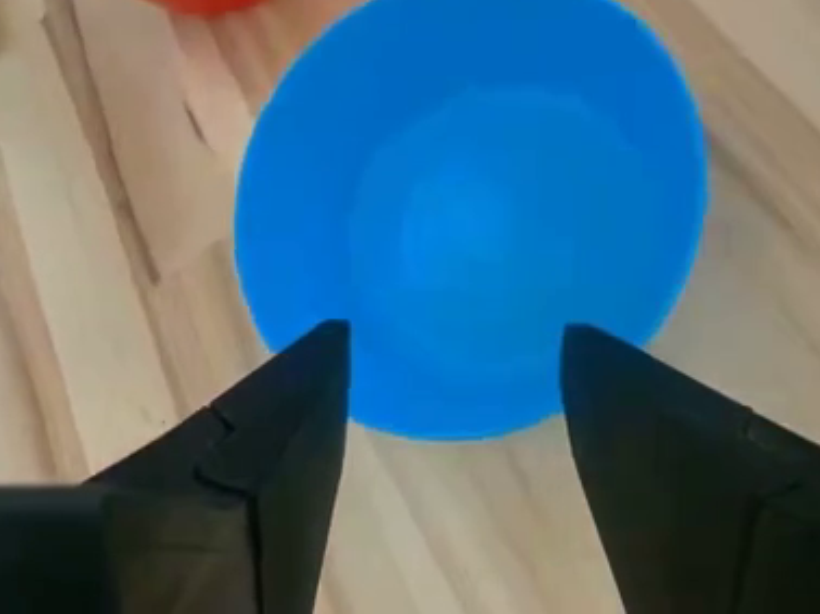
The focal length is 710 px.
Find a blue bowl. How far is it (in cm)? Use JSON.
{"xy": [473, 178], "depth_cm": 20.7}
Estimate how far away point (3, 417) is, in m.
0.261
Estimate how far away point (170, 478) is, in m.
0.060
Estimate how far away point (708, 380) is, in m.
0.171
